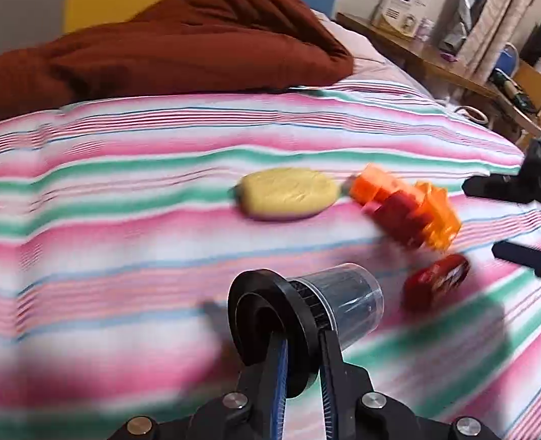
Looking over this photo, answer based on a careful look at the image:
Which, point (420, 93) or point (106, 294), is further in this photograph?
point (420, 93)

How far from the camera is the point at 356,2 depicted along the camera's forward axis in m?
1.037

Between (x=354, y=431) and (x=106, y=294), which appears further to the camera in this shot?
(x=106, y=294)

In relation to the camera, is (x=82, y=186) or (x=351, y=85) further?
(x=351, y=85)

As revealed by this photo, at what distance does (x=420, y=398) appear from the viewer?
14.4 centimetres

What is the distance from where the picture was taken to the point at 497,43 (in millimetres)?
1072

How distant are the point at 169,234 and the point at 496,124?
6.409 ft

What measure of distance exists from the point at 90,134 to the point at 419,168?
337mm

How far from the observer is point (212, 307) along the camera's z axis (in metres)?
0.161

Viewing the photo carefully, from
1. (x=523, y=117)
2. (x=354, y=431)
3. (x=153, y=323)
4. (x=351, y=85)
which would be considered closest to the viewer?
(x=354, y=431)

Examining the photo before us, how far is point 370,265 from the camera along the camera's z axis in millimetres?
207

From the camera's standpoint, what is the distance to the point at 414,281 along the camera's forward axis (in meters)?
0.189

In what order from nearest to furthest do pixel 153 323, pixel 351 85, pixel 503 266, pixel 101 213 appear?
pixel 153 323
pixel 101 213
pixel 503 266
pixel 351 85

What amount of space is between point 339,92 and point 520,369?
0.389 m

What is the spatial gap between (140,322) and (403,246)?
0.632 feet

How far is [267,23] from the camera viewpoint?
1.268 ft

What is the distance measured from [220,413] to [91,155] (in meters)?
0.228

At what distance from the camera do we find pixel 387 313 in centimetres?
18.2

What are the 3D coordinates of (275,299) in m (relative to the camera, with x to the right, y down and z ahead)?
(0.002, 0.029, 0.111)

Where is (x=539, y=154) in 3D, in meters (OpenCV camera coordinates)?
(0.133, -0.039, 0.111)

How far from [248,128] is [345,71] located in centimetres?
15.4

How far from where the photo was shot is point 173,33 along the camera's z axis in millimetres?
299

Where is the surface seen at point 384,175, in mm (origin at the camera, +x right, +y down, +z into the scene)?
(97, -40, 254)
